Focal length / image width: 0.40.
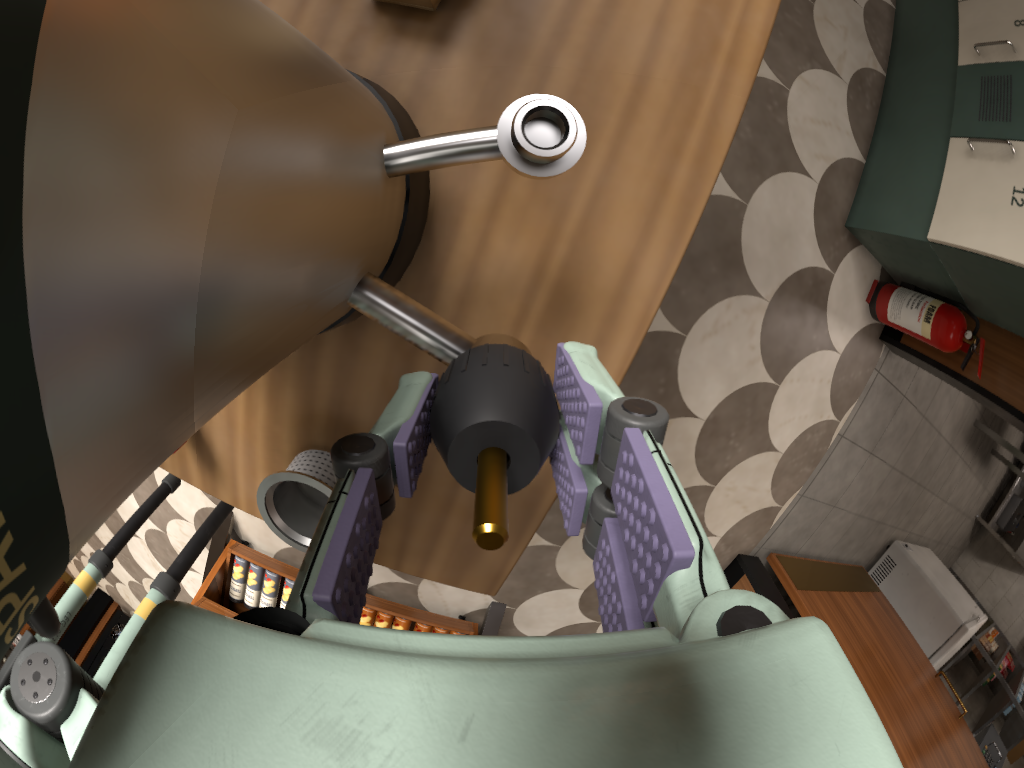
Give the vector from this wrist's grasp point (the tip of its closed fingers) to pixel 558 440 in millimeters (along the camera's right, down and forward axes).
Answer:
(21, 6, 1)

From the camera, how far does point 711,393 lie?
1.135 metres

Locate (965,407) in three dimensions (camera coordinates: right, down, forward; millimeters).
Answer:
(2541, 132, 1230)

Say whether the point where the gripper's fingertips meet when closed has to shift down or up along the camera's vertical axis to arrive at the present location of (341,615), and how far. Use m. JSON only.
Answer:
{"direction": "down", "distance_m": 0.027}

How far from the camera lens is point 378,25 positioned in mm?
149

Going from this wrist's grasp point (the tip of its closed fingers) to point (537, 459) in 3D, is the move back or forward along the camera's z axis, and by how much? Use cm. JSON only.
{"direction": "back", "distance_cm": 1.8}

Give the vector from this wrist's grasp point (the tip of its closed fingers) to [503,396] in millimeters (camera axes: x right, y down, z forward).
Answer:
(3, -9, -17)

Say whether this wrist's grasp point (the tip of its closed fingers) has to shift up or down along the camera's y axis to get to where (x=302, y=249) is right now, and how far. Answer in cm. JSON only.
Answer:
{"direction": "up", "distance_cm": 4.4}

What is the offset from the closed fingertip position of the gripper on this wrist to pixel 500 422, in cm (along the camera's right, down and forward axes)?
(0.2, -0.2, -2.3)

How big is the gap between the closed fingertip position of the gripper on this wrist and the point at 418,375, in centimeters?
3.1

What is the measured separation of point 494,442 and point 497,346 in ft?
0.134

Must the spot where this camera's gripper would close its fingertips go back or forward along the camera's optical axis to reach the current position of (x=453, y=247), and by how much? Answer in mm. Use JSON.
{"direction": "forward", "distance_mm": 73}

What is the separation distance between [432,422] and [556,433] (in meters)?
0.039

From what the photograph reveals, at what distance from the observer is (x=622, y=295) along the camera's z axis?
0.215 meters

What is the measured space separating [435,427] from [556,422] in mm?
37

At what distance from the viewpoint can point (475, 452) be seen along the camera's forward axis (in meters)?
0.110

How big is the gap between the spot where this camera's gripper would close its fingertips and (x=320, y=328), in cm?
7.7

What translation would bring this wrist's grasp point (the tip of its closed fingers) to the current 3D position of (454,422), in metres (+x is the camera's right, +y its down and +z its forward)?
(-0.010, -0.002, -0.019)

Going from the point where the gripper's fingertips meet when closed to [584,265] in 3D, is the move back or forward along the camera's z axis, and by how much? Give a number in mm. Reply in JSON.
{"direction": "forward", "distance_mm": 78}

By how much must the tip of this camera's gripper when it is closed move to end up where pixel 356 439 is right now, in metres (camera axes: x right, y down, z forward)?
(-0.033, 0.002, -0.034)
